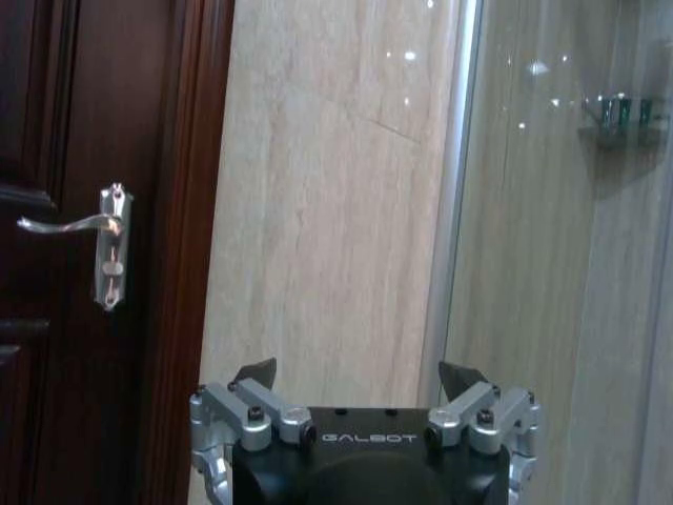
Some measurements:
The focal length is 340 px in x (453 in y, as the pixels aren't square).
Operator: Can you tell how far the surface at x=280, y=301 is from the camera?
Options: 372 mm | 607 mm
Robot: 607 mm
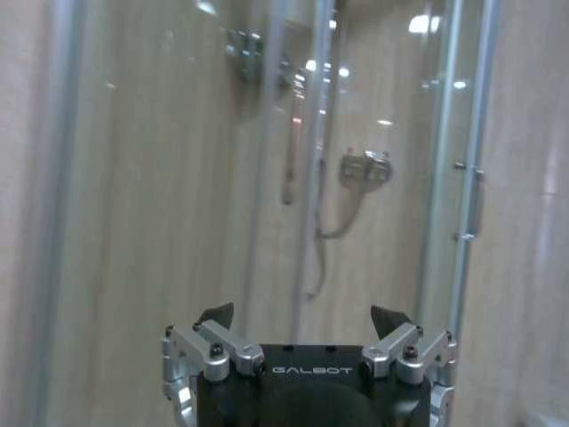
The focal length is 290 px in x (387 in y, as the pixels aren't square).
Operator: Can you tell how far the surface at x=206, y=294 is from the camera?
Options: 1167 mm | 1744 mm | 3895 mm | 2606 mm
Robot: 1167 mm
